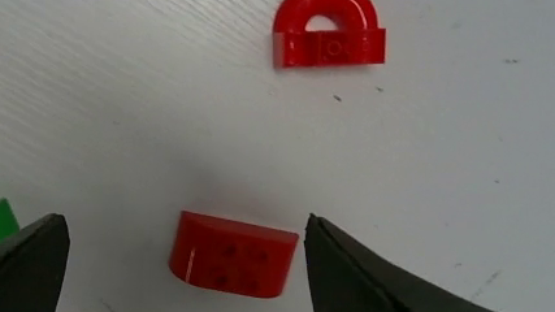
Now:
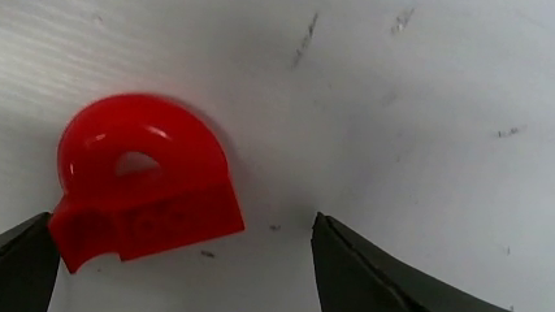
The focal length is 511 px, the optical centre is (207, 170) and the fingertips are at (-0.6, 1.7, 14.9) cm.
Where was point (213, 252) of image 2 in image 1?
[341, 98]
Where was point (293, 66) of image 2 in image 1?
out of view
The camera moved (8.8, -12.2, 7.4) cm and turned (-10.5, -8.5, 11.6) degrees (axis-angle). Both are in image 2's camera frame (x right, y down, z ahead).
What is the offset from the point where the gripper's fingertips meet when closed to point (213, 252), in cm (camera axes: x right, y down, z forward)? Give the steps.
Match in image 1: (341, 98)
Lens distortion: small
Corrected for the turn = (341, 98) rotated by (10.5, 8.5, -11.6) degrees = (405, -44)
Disparity in y = -44 - 252 = -296 px
Pixels from centre = -44 - 170 = -214 px
Depth = (focal length * move down - pixels from centre * move ahead) / disparity = (511 * (-12.2) - (-214) * 7.4) / (-296) = (-6234.2 - (-1583.6)) / (-296) = -4650.6 / (-296) = 15.7 cm
Right of the camera = (x - centre x) * depth / focal length = (213 - 207) * 15.7 / 511 = 0.2 cm
Down from the camera = (y - centre y) * depth / focal length = (252 - 170) * 15.7 / 511 = 2.5 cm
Offset = (right, down, depth) - fingertips = (0.2, 2.5, 15.7) - (-0.6, 1.7, 14.9) = (0.8, 0.8, 0.8) cm
Between the fingers? maybe
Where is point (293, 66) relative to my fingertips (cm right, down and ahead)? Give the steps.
Match in image 1: out of view, so can't triangulate
Depth by eye ~ 13.3 cm
Right of the camera = (x - centre x) * depth / focal length = (293 - 207) * 13.3 / 511 = 2.2 cm
Down from the camera = (y - centre y) * depth / focal length = (66 - 170) * 13.3 / 511 = -2.7 cm
Offset = (right, down, depth) - fingertips = (2.2, -2.7, 13.3) - (-0.6, 1.7, 14.9) = (2.8, -4.4, -1.6) cm
Between the fingers? no
